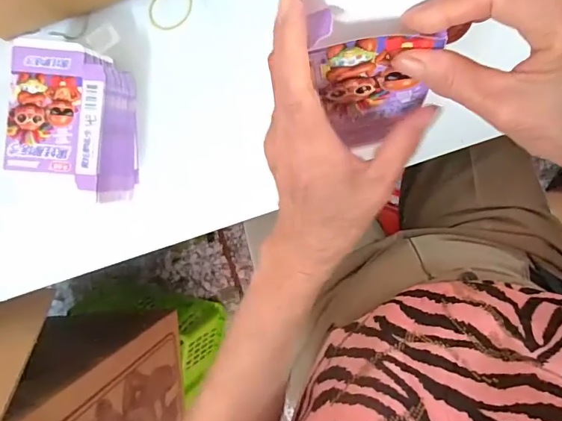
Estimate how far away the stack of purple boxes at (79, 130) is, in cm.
43.3
